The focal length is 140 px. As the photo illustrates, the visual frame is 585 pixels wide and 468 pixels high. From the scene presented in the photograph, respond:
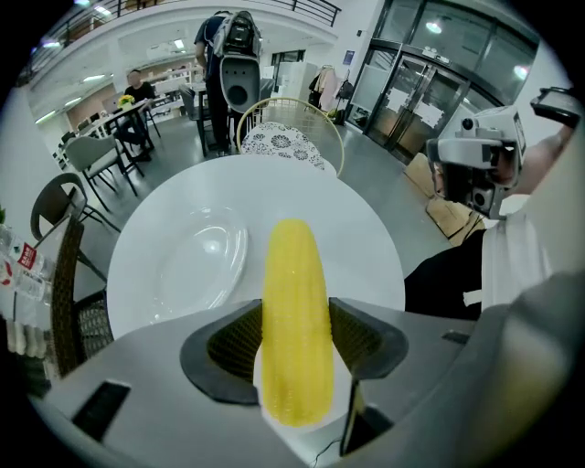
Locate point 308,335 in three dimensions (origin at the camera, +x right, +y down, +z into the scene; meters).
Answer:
(0.010, 0.083, 0.095)

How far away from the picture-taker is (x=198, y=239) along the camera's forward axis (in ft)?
0.550

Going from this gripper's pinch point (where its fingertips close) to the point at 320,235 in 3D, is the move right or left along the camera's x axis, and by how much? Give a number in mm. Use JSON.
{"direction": "right", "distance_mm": 32}

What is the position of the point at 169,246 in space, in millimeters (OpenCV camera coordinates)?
(-182, 21, 158)

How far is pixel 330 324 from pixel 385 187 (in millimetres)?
2274

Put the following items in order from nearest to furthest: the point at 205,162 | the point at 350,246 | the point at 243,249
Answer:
the point at 243,249
the point at 350,246
the point at 205,162

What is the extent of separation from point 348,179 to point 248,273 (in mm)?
1883

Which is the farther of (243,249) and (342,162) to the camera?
(342,162)

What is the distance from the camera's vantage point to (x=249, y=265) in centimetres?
16.9

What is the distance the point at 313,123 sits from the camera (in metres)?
2.773

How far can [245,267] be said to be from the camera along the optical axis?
16.5 centimetres

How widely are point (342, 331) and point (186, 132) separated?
3107 mm

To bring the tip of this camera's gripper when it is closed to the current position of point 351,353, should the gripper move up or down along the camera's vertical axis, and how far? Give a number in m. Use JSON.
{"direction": "down", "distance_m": 0.037}

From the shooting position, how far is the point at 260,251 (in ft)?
0.603

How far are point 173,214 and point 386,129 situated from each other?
4.329 metres

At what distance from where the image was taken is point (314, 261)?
12.6 centimetres

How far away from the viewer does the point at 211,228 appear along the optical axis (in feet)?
0.590

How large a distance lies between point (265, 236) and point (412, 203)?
8.246 feet

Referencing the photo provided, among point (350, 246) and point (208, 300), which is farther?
point (350, 246)

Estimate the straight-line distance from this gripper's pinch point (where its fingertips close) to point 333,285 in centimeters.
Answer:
8.3

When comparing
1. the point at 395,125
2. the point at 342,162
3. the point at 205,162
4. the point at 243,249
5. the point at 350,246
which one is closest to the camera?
the point at 243,249

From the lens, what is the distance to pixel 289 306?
10.4cm

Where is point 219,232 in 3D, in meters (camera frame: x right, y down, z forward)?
(-0.106, 0.001, 0.178)

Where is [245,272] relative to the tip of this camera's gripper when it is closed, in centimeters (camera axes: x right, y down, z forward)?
(-7.1, -0.2, 5.3)

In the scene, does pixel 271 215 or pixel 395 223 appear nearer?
pixel 271 215

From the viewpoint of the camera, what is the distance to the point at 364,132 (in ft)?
10.015

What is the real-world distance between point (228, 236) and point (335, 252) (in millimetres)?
158
